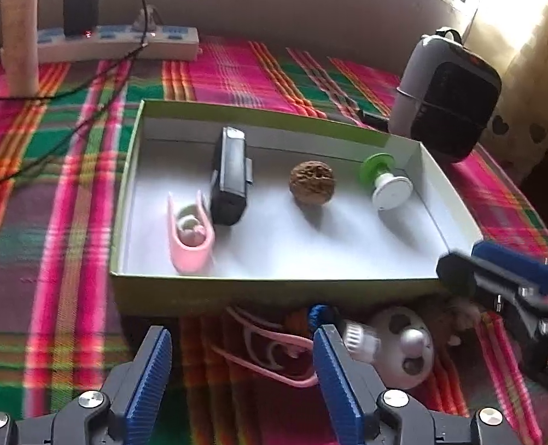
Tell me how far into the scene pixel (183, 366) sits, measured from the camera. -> 5.4 inches
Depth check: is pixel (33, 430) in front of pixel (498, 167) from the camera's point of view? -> yep
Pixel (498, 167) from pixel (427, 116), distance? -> 9.4 inches
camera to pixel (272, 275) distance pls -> 7.2 inches
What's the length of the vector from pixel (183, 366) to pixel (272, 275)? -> 2.8 inches
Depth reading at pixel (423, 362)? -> 6.0 inches
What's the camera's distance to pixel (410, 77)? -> 11.7 inches
